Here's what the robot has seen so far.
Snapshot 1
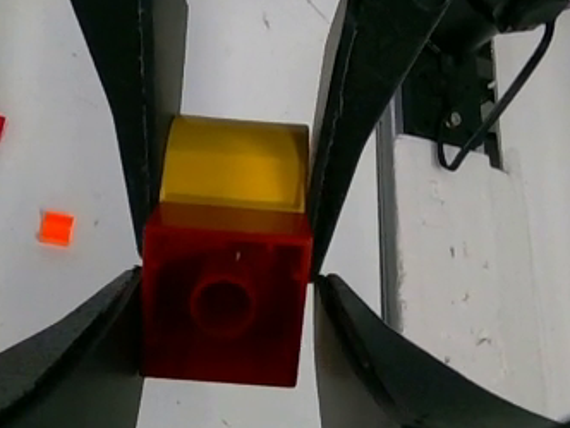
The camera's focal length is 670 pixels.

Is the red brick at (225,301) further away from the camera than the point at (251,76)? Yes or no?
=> no
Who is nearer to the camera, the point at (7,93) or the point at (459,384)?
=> The point at (459,384) is closer to the camera.
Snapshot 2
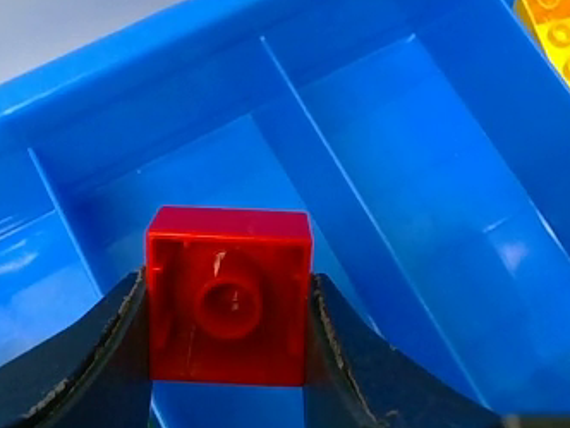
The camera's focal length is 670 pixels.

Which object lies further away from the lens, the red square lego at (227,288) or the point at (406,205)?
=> The point at (406,205) lies farther out.
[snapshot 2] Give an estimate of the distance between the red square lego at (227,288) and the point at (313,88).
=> approx 17.0 cm
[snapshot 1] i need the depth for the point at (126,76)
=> The depth is 12.5 cm.
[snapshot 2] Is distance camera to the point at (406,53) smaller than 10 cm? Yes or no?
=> no
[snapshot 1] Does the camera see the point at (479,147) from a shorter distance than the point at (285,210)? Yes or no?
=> no
